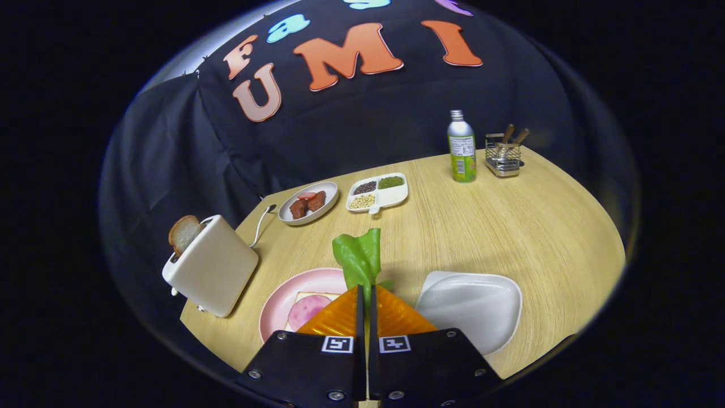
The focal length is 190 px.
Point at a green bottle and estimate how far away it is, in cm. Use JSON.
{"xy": [461, 140], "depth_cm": 32.4}
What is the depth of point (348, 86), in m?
0.528
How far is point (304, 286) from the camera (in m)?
0.273
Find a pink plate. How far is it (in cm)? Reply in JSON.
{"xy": [323, 279], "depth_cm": 27.7}
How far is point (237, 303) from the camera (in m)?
0.281
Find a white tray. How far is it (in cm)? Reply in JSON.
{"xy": [391, 196], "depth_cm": 42.1}
